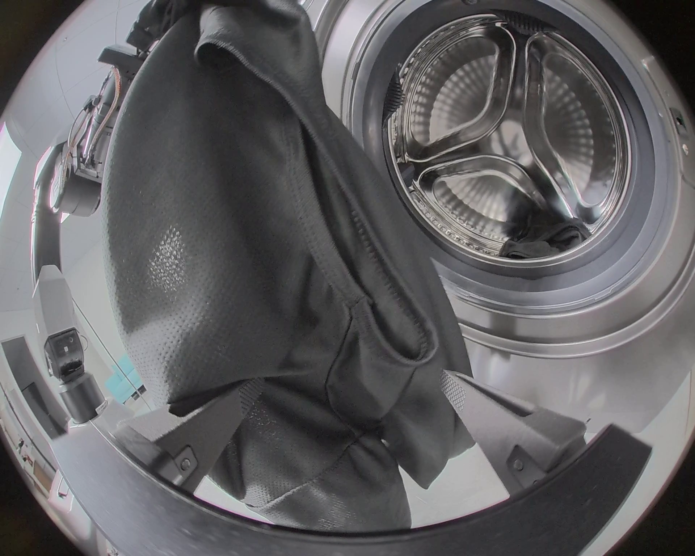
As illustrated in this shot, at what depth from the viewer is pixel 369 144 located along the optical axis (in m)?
0.202

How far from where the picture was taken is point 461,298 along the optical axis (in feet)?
0.745

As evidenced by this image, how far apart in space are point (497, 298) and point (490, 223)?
341mm

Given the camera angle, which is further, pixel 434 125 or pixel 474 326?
pixel 434 125

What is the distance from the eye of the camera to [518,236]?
0.368m

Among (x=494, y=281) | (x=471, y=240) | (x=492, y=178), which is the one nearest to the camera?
(x=494, y=281)

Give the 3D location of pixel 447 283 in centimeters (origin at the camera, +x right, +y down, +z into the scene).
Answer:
(13.0, 0.8, 23.0)

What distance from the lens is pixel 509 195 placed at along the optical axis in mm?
342

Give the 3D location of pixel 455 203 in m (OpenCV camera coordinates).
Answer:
(0.281, -0.195, 0.438)

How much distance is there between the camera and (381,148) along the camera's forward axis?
0.225 m

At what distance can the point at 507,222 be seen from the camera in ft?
1.248

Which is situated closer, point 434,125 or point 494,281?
point 494,281

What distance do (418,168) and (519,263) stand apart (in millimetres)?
357

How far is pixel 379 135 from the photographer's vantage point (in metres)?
0.210

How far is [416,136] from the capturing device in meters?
0.390

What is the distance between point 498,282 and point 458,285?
5.3cm

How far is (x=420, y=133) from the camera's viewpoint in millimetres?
380

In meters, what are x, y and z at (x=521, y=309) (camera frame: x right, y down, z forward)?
(0.196, 0.036, 0.167)

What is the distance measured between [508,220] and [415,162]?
0.281 m

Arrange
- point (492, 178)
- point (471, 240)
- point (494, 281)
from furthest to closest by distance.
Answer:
point (471, 240)
point (492, 178)
point (494, 281)

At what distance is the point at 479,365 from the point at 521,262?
0.167 m

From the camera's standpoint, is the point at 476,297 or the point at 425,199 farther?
the point at 425,199

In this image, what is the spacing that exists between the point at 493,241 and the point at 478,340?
0.319 m
